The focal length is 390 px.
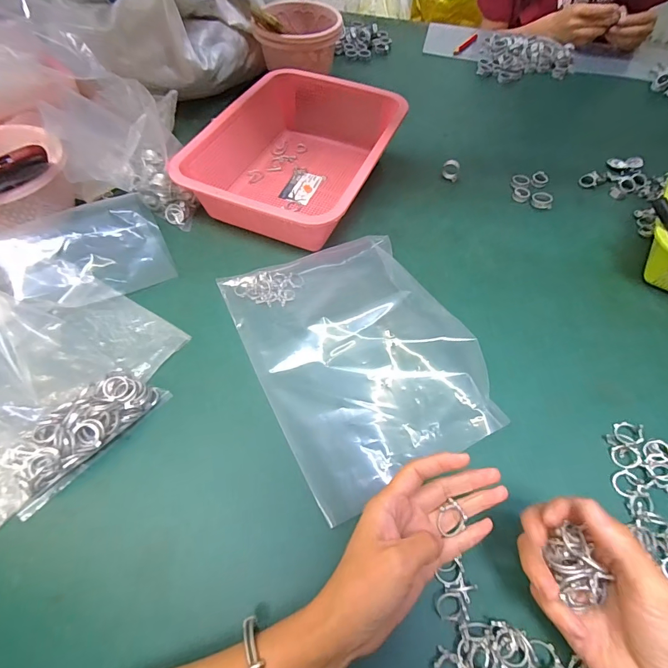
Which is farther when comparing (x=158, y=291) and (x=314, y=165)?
(x=314, y=165)

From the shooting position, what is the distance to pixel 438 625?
295mm

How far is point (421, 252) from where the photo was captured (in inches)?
20.35

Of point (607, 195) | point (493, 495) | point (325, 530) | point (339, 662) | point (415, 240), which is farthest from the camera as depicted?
point (607, 195)

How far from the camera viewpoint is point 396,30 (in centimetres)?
85.3

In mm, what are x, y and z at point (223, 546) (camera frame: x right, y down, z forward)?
(-89, 172, 319)

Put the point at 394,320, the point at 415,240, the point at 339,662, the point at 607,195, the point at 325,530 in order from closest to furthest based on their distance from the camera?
the point at 339,662
the point at 325,530
the point at 394,320
the point at 415,240
the point at 607,195

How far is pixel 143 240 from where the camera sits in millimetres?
452

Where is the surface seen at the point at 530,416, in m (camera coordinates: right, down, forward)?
(0.197, 0.082, 0.396)

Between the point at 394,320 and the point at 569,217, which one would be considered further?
the point at 569,217

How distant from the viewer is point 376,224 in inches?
21.38

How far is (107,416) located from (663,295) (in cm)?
62.4

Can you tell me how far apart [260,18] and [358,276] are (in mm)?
488

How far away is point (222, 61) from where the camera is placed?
0.657 metres

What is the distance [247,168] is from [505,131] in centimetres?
43.2

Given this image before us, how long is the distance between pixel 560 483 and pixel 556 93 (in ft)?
2.443

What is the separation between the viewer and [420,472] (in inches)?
11.09

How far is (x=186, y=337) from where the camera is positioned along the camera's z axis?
42.5 cm

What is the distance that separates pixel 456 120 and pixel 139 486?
713 millimetres

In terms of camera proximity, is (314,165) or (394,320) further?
(314,165)

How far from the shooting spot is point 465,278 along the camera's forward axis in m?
0.491

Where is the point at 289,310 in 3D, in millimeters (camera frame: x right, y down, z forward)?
(-49, -25, 435)

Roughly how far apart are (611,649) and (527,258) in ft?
1.346
